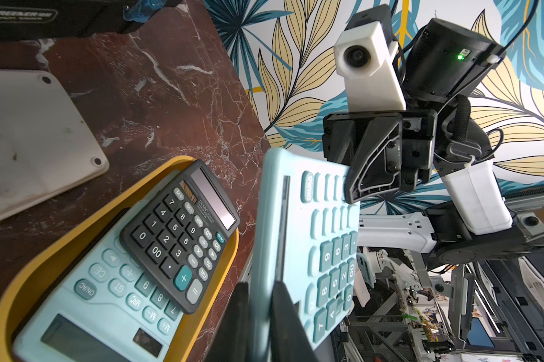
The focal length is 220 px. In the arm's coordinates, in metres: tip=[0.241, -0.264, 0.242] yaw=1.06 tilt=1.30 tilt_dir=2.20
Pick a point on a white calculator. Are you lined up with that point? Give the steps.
White calculator: at (96, 297)
Where the gripper would land if lowered straight down: (80, 306)
Error right in the image: about 0.010 m
Error up in the image: about 0.007 m
Image right, in the arm's axes = (cos(yaw), sin(yaw)) = (cos(1.06), sin(1.06)) = (0.489, 0.872)
Image up, in the arm's axes = (-sin(yaw), cos(yaw)) = (-0.872, 0.489)
Move = error right * image right + error up * image up = 0.010 * (0.489, 0.872) + 0.007 * (-0.872, 0.489) = (-0.001, 0.012) m
Target = tip + move = (0.241, -0.264) + (-0.001, 0.012) = (0.240, -0.252) m
Distance to move = sqrt((-0.001)^2 + 0.012^2) = 0.012 m
Lined up (within 0.02 m)? 0.012 < 0.02, so yes
